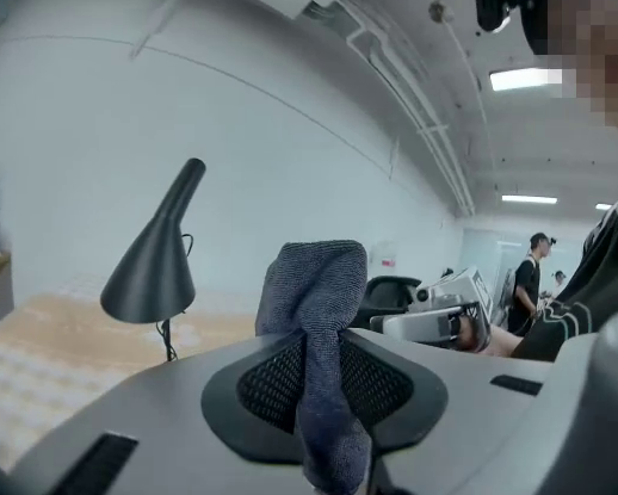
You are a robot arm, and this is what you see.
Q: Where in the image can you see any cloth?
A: (316, 325)
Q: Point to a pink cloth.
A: No pink cloth visible.
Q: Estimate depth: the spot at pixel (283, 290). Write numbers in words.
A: Ten centimetres.
